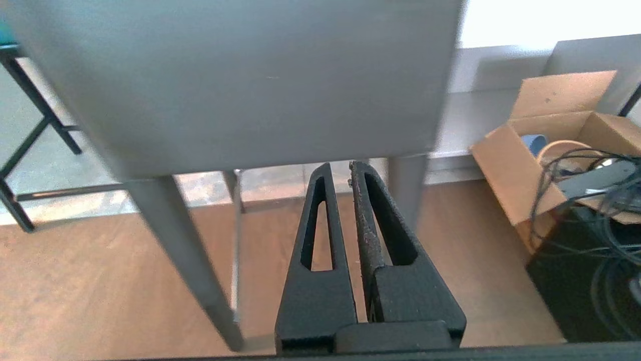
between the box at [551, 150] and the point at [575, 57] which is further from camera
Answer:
point at [575, 57]
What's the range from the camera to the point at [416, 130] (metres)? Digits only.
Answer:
0.351
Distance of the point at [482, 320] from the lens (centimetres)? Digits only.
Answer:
76.0
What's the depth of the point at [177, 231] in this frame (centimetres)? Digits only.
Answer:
44.1
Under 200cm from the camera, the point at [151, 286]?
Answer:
yes
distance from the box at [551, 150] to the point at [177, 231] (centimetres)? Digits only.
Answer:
91.7
